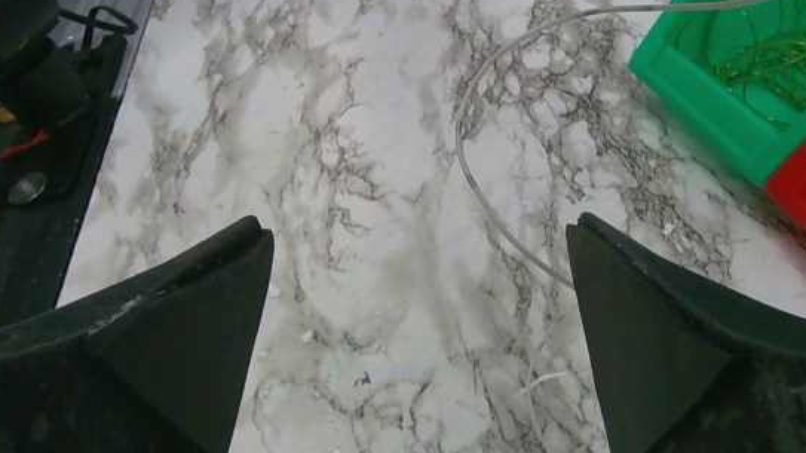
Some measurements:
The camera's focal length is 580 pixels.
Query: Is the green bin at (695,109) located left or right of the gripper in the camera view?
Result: right
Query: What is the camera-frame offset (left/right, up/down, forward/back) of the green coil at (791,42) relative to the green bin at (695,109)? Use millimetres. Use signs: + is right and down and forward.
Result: (+91, -51, +49)
